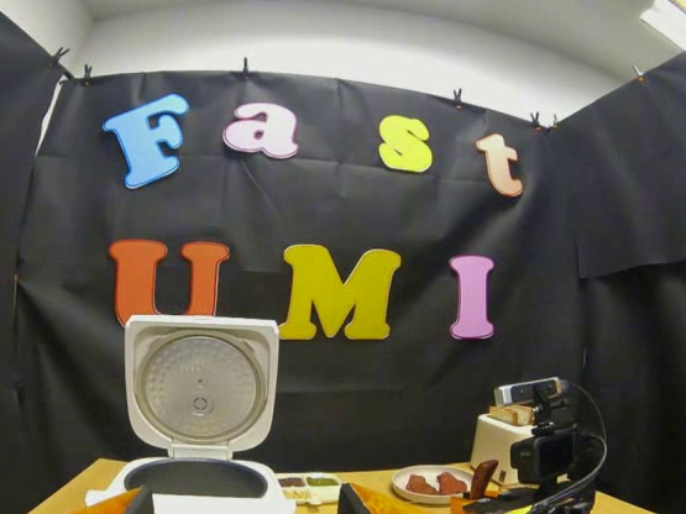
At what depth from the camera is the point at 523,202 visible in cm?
128.6

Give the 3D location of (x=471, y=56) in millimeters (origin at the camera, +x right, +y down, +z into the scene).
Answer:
(638, -1065, 1535)

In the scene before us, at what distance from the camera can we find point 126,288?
2.924 ft

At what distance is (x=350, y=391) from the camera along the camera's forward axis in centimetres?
99.4

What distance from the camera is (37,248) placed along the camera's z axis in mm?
814

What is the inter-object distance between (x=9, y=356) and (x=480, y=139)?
1640mm

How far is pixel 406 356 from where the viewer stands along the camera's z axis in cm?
106.2

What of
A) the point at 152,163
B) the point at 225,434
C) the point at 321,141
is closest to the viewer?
the point at 225,434

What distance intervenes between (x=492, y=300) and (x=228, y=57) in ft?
4.188

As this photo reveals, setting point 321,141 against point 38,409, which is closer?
point 38,409

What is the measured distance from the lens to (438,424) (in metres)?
1.036

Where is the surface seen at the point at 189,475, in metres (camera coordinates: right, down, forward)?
(-0.211, 0.355, 0.455)

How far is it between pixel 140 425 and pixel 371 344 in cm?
68.1

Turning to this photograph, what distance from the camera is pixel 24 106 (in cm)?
77.2

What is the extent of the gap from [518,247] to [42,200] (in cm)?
145.0

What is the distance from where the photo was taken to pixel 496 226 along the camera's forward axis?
1.234 metres

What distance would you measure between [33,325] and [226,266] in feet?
1.810

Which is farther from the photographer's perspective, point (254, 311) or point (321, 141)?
point (321, 141)

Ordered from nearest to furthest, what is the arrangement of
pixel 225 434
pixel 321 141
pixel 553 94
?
1. pixel 225 434
2. pixel 321 141
3. pixel 553 94

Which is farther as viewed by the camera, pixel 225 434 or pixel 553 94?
pixel 553 94

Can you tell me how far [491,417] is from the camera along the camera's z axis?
814mm

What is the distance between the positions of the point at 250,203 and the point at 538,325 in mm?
976

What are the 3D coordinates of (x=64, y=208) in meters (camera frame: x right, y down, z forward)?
(-0.733, -0.185, 0.873)
